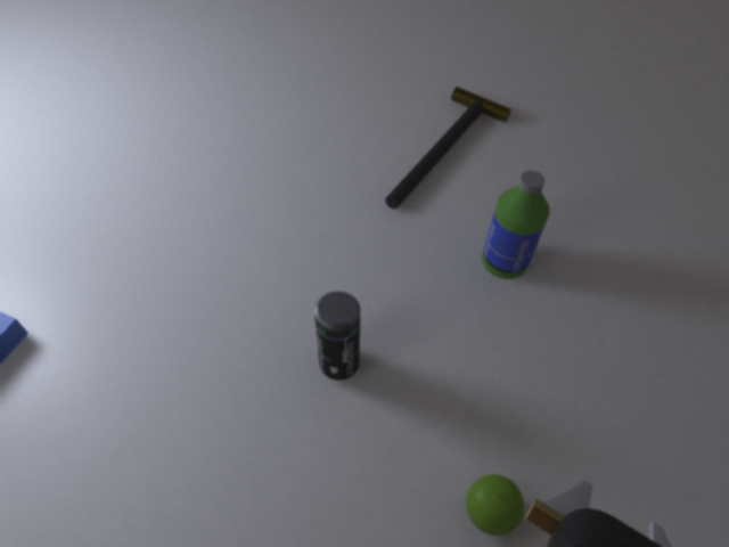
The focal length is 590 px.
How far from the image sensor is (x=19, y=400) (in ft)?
2.42

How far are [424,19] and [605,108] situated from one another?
43.4 cm

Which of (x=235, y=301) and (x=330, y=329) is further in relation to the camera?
(x=235, y=301)

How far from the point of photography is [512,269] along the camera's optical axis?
843mm

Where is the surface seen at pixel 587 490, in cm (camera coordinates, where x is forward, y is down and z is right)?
(35.0, 12.9, 13.2)

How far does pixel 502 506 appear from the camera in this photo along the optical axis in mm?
617

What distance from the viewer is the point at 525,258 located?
82.7 centimetres

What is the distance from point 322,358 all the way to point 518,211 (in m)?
0.31

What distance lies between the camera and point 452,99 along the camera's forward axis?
1.09 meters

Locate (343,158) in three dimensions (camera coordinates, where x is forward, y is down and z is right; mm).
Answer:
(1009, -196, -36)

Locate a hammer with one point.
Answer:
(448, 140)

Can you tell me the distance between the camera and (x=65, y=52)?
3.863 ft

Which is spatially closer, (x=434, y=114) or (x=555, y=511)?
(x=555, y=511)

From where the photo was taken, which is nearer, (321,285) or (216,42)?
(321,285)

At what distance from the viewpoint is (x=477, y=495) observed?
2.066 feet

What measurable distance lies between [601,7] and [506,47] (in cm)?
28.5

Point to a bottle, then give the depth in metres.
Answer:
(516, 227), 0.773 metres

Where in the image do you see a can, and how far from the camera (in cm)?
(338, 334), 66.4 cm

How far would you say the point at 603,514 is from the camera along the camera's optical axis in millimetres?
296

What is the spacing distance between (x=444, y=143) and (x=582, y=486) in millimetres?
734
